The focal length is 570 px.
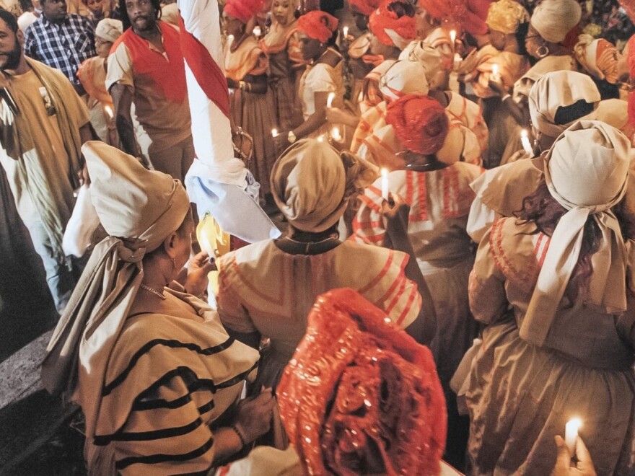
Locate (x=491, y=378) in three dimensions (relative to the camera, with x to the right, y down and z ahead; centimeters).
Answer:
(50, 40, 164)

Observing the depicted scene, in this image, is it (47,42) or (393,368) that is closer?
(393,368)

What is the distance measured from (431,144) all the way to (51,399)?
1642 millimetres

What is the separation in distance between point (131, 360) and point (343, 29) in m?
1.26

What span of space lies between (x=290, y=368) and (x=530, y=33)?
1.24 m

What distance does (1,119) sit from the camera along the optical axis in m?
1.70

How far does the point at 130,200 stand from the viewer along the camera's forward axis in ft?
3.83

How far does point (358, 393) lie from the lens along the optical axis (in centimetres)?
94

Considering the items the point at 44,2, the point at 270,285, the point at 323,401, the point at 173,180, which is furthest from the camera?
the point at 44,2

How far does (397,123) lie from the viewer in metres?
1.68

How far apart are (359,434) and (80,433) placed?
1.54m

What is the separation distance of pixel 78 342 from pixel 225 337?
31 centimetres

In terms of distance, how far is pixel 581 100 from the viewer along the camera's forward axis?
1406 millimetres

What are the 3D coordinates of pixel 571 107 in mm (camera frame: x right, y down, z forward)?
(622, -321, 1410)

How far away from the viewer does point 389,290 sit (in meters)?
1.44

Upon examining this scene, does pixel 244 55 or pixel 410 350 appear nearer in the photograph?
pixel 410 350

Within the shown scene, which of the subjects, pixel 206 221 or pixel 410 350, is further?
pixel 206 221

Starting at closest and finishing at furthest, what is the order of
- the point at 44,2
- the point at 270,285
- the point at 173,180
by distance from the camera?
the point at 173,180 < the point at 270,285 < the point at 44,2

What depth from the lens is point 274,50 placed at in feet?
6.67

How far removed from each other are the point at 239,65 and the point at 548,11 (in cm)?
99

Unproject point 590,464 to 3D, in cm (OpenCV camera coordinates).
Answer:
(65, 54, 136)

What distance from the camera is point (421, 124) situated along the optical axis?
1.64m

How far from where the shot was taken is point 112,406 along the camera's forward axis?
1.19 metres
